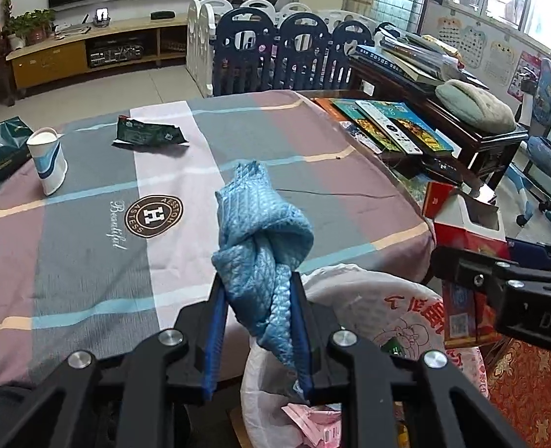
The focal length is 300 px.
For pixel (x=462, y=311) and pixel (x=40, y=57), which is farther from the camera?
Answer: Pixel (x=40, y=57)
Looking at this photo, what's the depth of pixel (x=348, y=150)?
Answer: 550 mm
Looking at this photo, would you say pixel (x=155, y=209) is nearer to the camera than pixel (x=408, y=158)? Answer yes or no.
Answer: Yes
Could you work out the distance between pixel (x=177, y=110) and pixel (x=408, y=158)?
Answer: 489 mm
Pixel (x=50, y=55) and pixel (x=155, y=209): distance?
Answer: 2149 mm
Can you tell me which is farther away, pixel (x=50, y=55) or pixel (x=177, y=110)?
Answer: Pixel (x=50, y=55)
